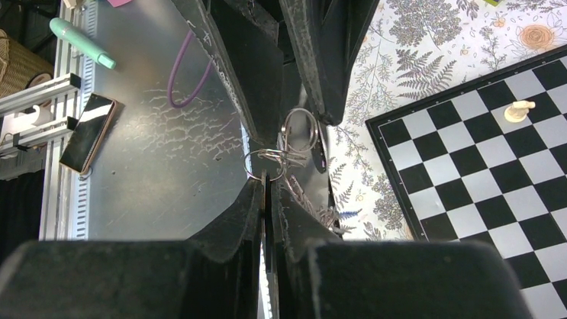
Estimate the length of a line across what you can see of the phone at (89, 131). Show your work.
True size ≈ 15.9 cm
Opposite edges: (71, 169), (105, 98)
Size in pixels = √((105 − 71)² + (169 − 98)²) = 79 px
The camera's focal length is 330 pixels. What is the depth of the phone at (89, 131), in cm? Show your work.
Distance from the camera = focal length × true size ÷ size in pixels = 330 × 15.9 ÷ 79 = 66.4 cm
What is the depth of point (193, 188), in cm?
57.6
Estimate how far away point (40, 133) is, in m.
0.71
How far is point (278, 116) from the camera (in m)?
0.16
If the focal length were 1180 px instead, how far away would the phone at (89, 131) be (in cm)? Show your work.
Distance from the camera = focal length × true size ÷ size in pixels = 1180 × 15.9 ÷ 79 = 237.5 cm
